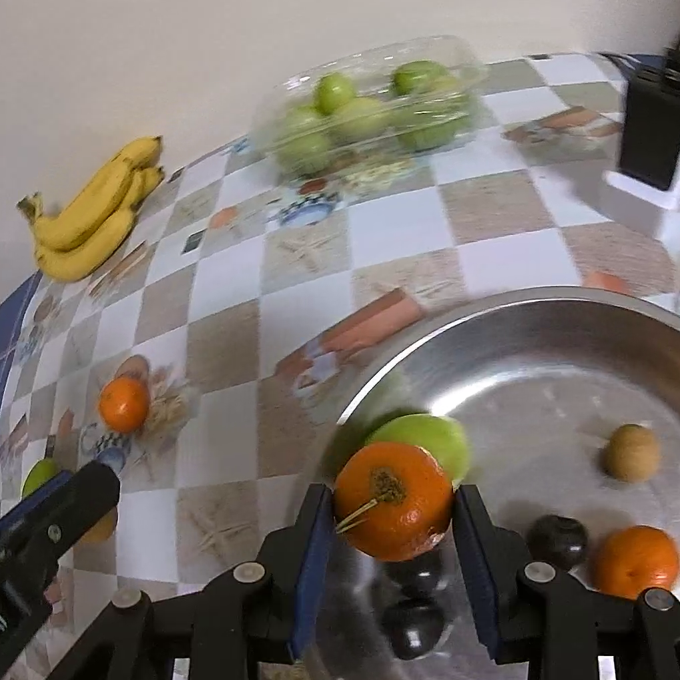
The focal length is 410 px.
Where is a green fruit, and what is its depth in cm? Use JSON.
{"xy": [440, 437], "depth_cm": 16.6}
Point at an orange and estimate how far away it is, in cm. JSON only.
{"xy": [407, 494], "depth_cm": 10.7}
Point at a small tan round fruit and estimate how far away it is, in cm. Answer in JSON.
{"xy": [632, 452], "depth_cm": 14.8}
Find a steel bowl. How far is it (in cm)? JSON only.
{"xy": [540, 374], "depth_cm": 18.9}
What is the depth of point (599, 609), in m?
0.068
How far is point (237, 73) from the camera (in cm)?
30.6
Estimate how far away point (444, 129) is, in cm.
25.0
